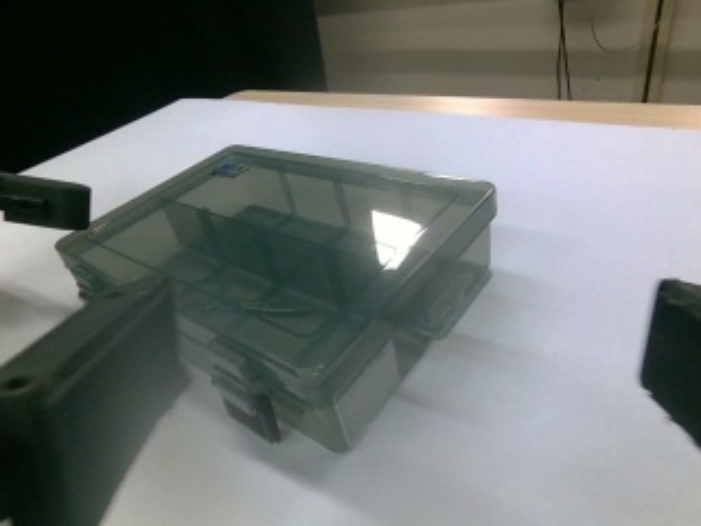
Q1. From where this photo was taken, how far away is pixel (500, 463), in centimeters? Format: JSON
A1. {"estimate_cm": 16.1}

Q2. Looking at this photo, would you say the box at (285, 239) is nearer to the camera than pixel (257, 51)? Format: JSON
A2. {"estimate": true}

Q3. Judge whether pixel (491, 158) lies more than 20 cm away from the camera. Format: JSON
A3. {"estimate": true}

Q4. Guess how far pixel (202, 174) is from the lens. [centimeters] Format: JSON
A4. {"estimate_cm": 32.1}

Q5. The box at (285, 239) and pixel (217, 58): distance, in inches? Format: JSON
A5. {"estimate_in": 40.8}

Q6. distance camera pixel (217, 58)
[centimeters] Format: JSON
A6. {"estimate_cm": 111.7}

